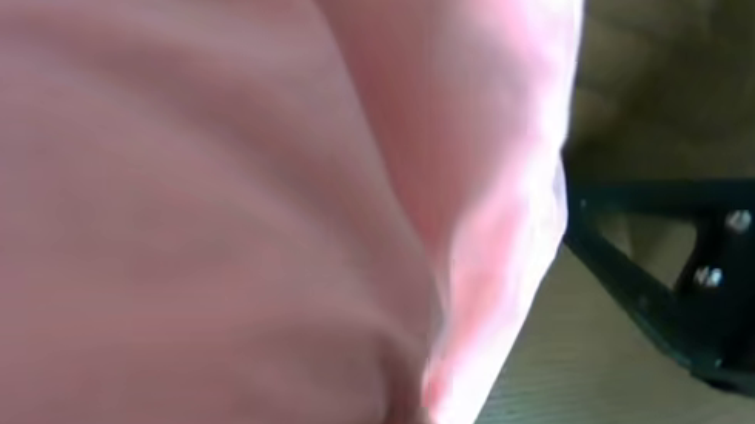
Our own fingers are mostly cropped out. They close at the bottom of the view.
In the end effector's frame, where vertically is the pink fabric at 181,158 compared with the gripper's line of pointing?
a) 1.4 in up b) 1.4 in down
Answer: a
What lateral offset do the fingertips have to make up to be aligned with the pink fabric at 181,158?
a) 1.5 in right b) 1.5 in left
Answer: b
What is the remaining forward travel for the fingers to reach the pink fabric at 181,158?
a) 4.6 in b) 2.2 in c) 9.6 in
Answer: b
